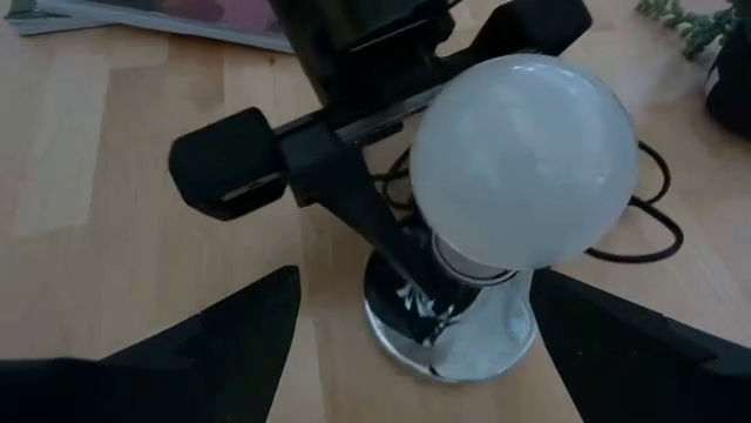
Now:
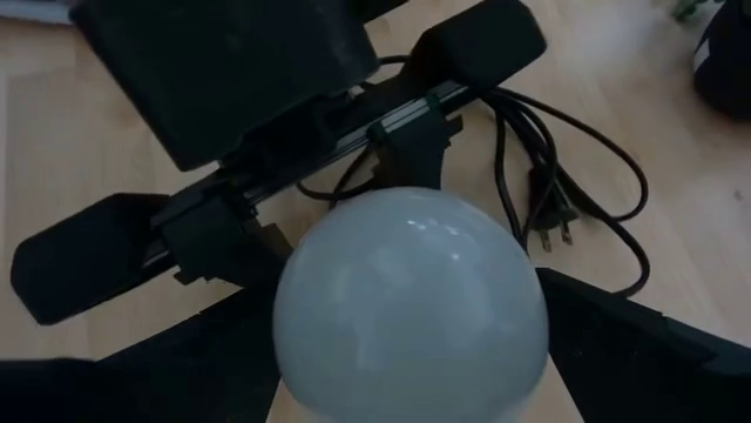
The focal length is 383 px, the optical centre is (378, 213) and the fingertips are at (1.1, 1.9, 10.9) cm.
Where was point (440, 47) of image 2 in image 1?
[513, 14]
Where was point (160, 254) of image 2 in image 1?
[271, 174]
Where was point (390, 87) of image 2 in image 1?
[463, 55]
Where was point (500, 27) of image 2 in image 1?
[555, 3]
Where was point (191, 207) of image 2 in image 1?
[303, 125]
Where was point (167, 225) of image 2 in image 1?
[284, 138]
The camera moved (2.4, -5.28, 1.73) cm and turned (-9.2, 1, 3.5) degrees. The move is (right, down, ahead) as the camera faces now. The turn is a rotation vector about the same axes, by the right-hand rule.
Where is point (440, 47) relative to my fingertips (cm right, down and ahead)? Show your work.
Match in image 1: (513, 14)
Lens distortion: small
Corrected for the turn = (513, 14) rotated by (9.2, -1, -3.5) degrees = (504, -79)
Disparity in y = -79 − 47 = -126 px
Pixels from centre = -79 − 213 = -292 px
Depth = (focal length × move down − pixels from centre × move ahead) ÷ disparity = (383 × (-5.28) − (-292) × 1.73) ÷ (-126) = (-2022.24 − (-505.16)) ÷ (-126) = -1517.08 ÷ (-126) = 12.0 cm
Right of the camera = (x − centre x) × depth ÷ focal length = (440 − 378) × 12.0 ÷ 383 = 1.9 cm
Down from the camera = (y − centre y) × depth ÷ focal length = (47 − 213) × 12.0 ÷ 383 = -5.2 cm
Offset = (right, down, depth) − fingertips = (1.9, -5.2, 12.0) − (1.1, 1.9, 10.9) = (0.8, -7.1, 1.1) cm
Would closing now pinch that exact spot? no
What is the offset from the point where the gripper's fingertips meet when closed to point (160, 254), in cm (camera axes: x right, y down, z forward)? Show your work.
Match in image 1: (271, 174)
Lens distortion: small
Corrected for the turn = (271, 174) rotated by (9.2, -1, -3.5) degrees = (256, 117)
Disparity in y = 117 − 254 = -137 px
Pixels from centre = 117 − 213 = -96 px
Depth = (focal length × move down − pixels from centre × move ahead) ÷ disparity = (383 × (-5.28) − (-96) × 1.73) ÷ (-137) = (-2022.24 − (-166.08)) ÷ (-137) = -1856.16 ÷ (-137) = 13.5 cm
Right of the camera = (x − centre x) × depth ÷ focal length = (160 − 378) × 13.5 ÷ 383 = -7.7 cm
Down from the camera = (y − centre y) × depth ÷ focal length = (254 − 213) × 13.5 ÷ 383 = 1.4 cm
Offset = (right, down, depth) − fingertips = (-7.7, 1.4, 13.5) − (1.1, 1.9, 10.9) = (-8.8, -0.5, 2.6) cm
Would closing now pinch that exact spot? no
